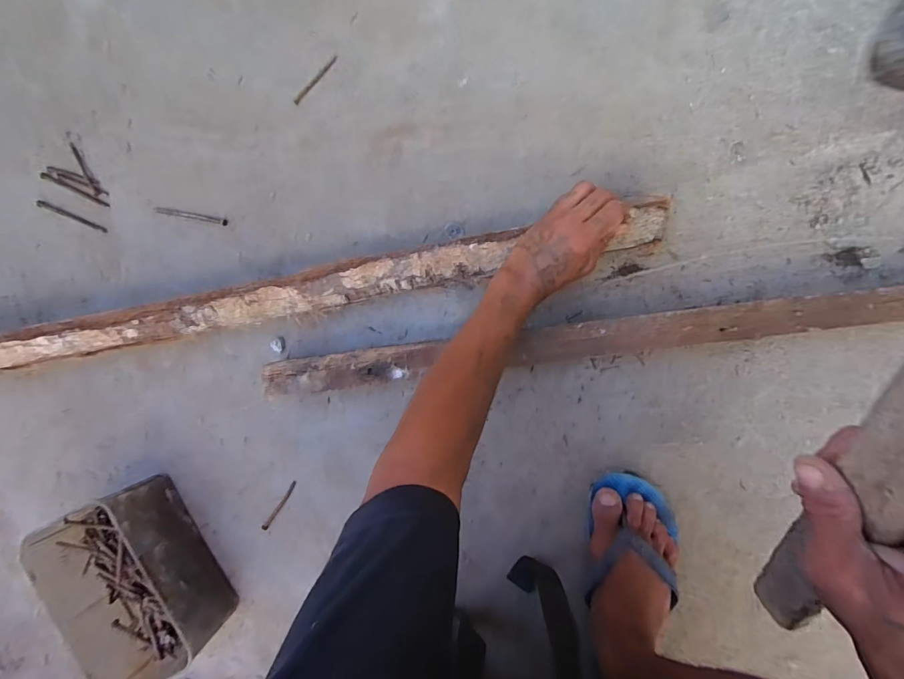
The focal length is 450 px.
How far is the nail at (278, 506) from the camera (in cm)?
56.7
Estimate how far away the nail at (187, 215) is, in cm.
55.9
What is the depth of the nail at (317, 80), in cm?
53.4
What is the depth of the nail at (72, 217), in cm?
57.0
